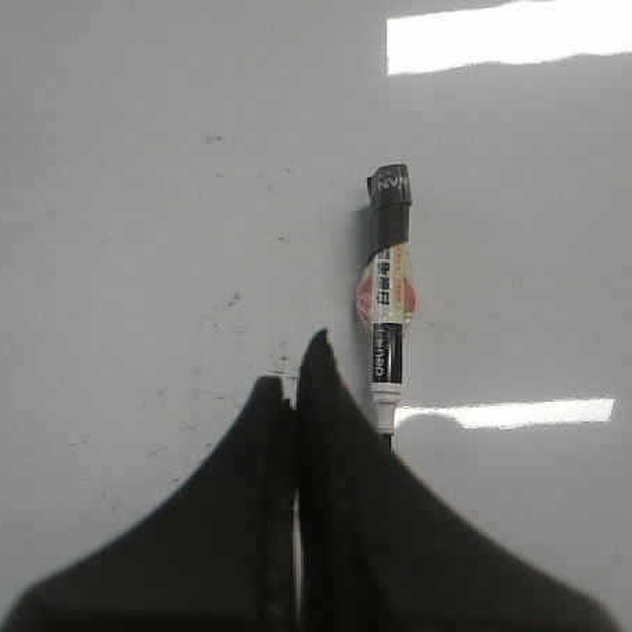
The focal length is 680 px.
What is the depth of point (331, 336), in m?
0.35
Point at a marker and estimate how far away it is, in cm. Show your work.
Pixel: (385, 288)
Opposite edges: (358, 301), (413, 305)
Size in pixels = √((413 − 358)² + (305 − 301)²) = 55 px
Physical size ≈ 2.7 cm
Depth = focal length × physical size / size in pixels = 680 × 2.7 / 55 = 33.4 cm
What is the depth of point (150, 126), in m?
0.38
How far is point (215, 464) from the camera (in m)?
0.09
